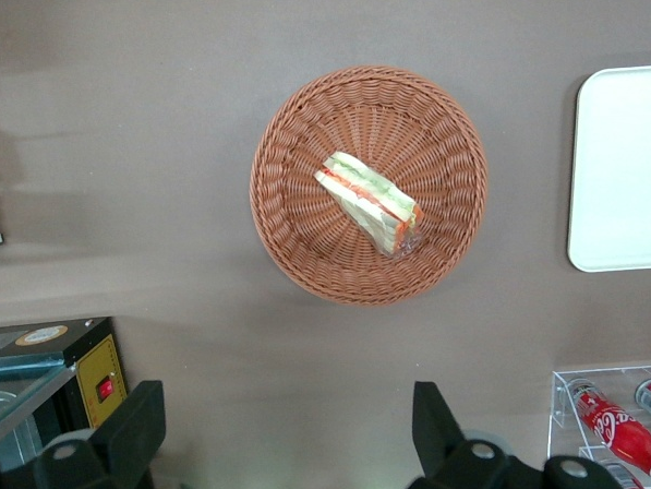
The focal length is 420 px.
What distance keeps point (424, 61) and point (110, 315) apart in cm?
56.5

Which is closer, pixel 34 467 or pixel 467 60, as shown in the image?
pixel 34 467

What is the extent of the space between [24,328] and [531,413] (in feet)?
2.522

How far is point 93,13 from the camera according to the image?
0.536m

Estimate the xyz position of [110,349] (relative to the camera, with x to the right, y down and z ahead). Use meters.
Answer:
(-0.310, 0.152, 0.603)

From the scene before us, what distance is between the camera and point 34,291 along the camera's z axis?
614mm

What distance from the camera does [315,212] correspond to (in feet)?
1.882

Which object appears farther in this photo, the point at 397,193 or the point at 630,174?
the point at 630,174

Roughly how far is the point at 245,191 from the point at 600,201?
19.05 inches

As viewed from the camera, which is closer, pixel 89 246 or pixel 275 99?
pixel 275 99

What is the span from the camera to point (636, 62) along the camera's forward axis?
541 millimetres

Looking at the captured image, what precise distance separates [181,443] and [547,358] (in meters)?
0.582

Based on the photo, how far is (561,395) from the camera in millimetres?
636

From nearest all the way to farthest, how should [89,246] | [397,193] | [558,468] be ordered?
1. [558,468]
2. [397,193]
3. [89,246]

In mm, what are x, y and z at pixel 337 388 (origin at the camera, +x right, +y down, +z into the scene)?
(18, 219, 641)

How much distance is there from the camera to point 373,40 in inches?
21.21

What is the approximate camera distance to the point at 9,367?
503 millimetres

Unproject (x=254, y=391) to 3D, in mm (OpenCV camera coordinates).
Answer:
(-109, 225, 644)

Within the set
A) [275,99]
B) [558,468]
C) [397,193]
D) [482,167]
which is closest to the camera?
[558,468]

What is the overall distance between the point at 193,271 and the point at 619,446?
602 mm

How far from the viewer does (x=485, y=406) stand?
64.5 cm

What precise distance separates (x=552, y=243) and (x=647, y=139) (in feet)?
0.581

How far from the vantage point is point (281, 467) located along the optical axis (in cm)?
67.2
